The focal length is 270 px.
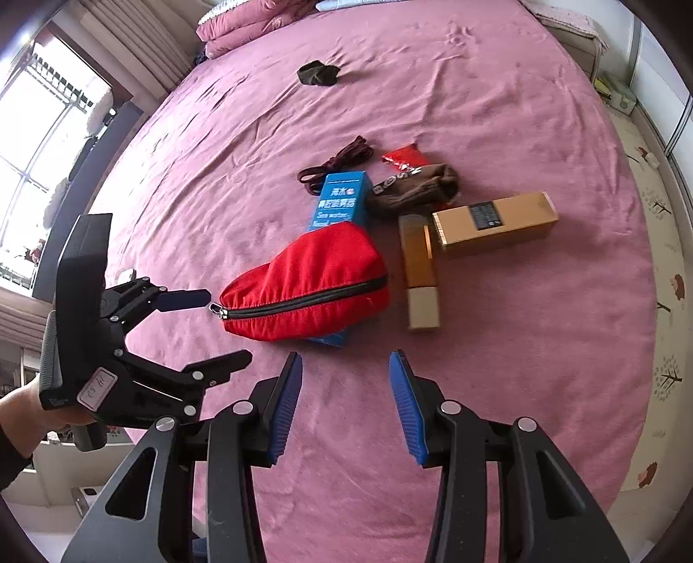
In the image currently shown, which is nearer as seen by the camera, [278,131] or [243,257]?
[243,257]

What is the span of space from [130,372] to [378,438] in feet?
0.68

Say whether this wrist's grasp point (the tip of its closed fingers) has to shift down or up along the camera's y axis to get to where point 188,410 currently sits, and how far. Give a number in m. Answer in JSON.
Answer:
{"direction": "down", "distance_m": 0.033}

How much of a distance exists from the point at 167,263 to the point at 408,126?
0.45m

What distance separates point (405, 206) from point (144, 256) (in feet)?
1.68

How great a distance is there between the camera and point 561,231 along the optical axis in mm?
211

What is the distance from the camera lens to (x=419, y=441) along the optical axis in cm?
7.1

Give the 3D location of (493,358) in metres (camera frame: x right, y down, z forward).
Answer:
(0.131, 0.059, 0.204)

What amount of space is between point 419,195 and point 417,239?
0.137ft

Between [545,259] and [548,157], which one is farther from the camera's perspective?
[548,157]

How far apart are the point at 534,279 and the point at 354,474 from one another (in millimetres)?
253

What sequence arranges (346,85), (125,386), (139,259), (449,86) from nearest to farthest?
(125,386) → (449,86) → (346,85) → (139,259)

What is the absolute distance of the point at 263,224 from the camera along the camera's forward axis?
33.8 centimetres

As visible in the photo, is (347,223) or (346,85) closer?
(347,223)

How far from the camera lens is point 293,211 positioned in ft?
1.07

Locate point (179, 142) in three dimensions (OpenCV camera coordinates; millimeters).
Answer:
(-481, -431, 575)

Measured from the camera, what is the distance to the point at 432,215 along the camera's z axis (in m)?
0.25

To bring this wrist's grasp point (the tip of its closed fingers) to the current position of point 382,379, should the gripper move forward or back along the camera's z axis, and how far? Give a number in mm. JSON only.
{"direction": "forward", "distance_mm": 100}

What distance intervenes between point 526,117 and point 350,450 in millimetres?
479

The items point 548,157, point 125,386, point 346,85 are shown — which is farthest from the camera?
point 346,85

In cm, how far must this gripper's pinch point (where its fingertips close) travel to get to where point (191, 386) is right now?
10.0

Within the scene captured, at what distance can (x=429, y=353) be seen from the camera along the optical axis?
0.733 ft

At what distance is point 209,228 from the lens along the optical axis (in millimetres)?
376

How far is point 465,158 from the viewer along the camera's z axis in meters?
0.27

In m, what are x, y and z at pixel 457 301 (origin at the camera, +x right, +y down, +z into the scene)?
(0.103, 0.010, 0.230)

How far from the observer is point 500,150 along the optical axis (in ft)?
0.85

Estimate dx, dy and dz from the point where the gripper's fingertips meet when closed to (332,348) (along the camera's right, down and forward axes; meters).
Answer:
(-0.013, 0.019, 0.124)
